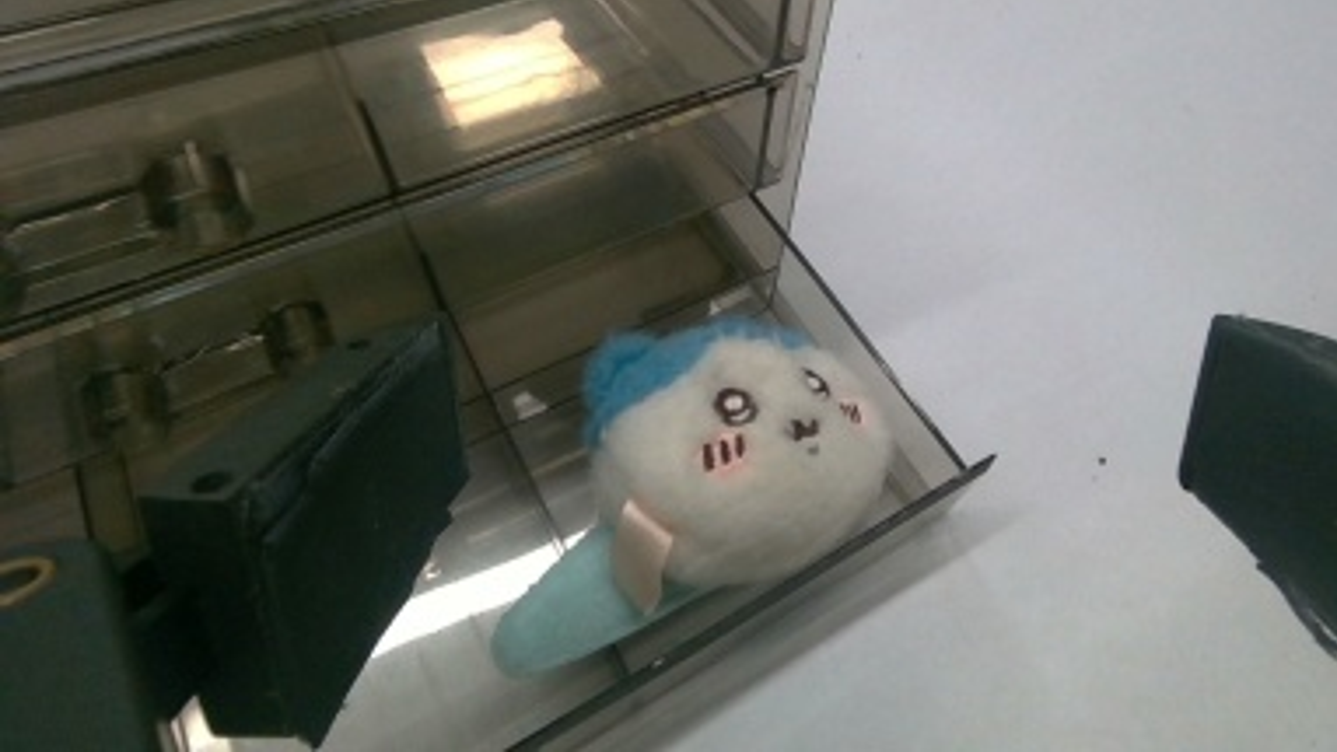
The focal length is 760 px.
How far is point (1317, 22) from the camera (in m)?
0.31
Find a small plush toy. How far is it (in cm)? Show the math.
Position in the image: (740, 442)
Opposite edges: (610, 340), (706, 584)
Size in pixels = √((706 − 610)² + (584 − 340)²) = 262 px
Actual size ≈ 5.0 cm
Distance = focal length × actual size / size in pixels = 760 × 5.0 / 262 = 14.5 cm
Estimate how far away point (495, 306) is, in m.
0.19
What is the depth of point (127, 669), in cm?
4.8
